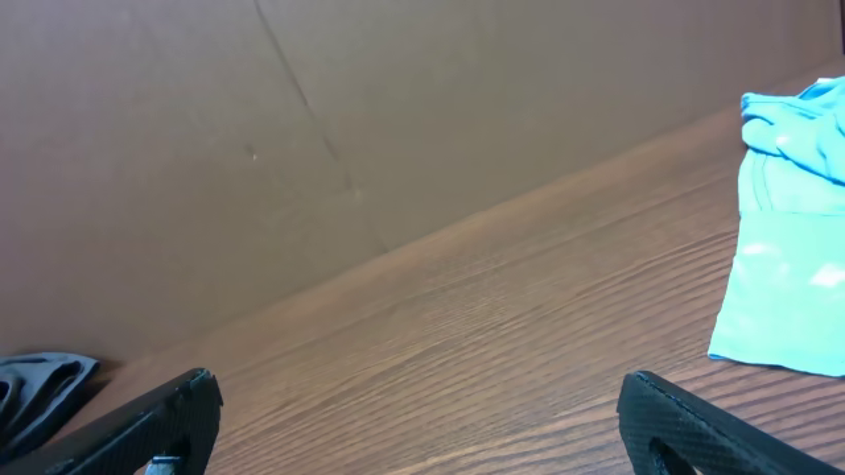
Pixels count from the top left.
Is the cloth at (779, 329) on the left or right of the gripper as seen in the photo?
right
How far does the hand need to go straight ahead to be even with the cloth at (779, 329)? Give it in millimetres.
153 mm
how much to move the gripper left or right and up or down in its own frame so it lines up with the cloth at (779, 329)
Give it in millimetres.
right by 231 mm; down by 97 mm
